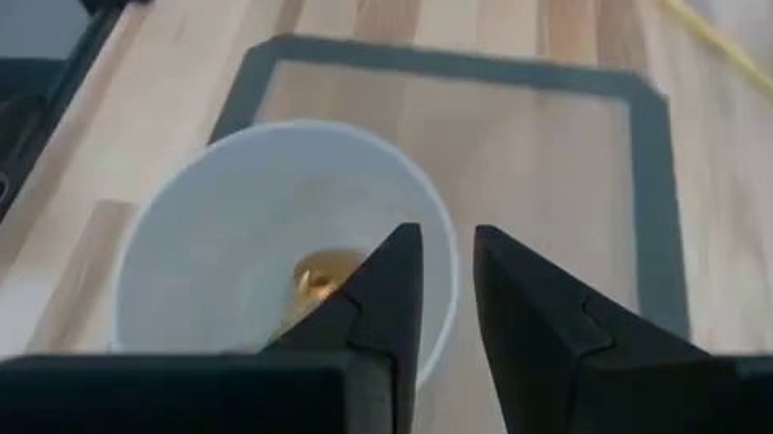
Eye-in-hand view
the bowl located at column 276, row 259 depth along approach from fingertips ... 17 cm
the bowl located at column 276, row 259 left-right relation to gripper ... left
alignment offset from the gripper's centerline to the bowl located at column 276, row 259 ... left 8 cm; down 11 cm
